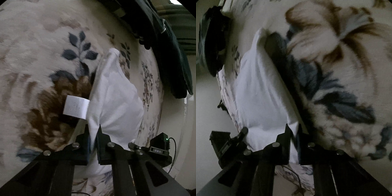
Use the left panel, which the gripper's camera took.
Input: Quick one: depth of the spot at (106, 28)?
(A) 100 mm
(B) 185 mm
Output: B
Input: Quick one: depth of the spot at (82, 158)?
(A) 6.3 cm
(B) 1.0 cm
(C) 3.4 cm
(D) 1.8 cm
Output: A
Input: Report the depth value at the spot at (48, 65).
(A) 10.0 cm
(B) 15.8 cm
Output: A
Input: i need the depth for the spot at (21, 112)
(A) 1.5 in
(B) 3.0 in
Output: B
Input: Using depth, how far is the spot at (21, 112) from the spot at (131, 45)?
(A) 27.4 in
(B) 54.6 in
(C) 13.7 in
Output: C
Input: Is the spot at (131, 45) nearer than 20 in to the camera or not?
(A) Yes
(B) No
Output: A
